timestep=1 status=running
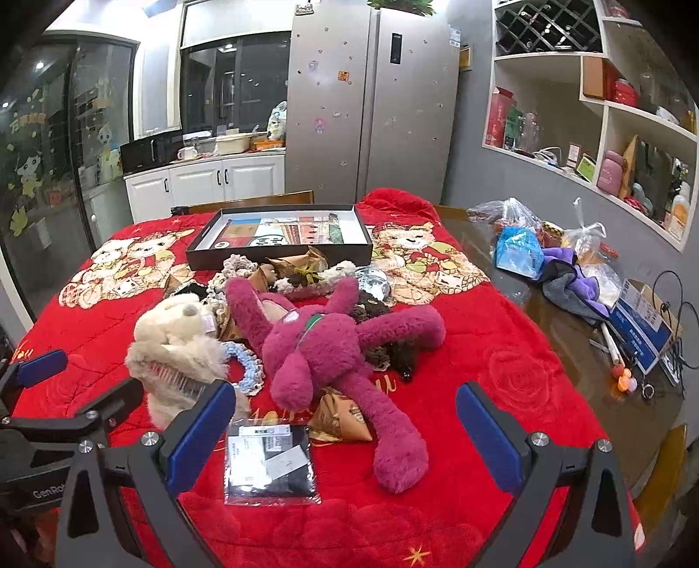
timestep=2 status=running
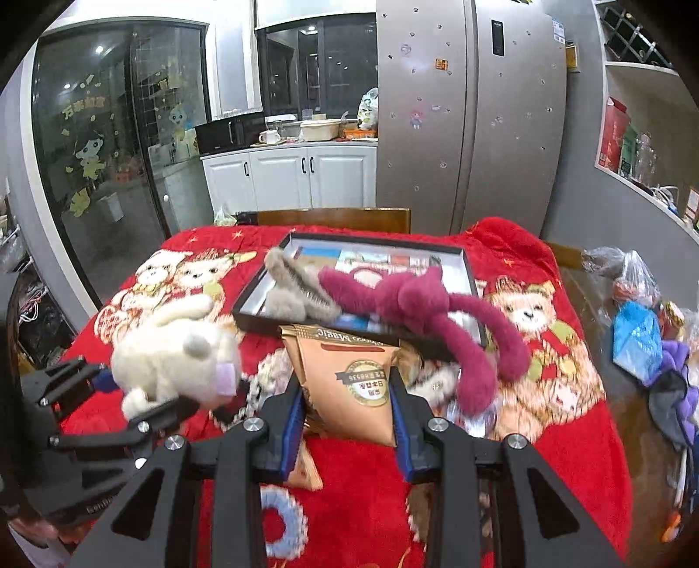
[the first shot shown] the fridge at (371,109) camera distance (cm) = 109.3
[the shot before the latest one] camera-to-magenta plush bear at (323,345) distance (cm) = 22.2
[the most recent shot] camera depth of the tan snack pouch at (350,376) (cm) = 10.0
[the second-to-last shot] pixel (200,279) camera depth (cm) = 38.4
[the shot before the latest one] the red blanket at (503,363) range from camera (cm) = 27.6
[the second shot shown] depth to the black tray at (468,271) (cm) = 37.7
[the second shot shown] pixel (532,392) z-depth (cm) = 24.8
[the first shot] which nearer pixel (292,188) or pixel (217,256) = pixel (217,256)
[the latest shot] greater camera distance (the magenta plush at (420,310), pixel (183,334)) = magenta plush at (420,310)
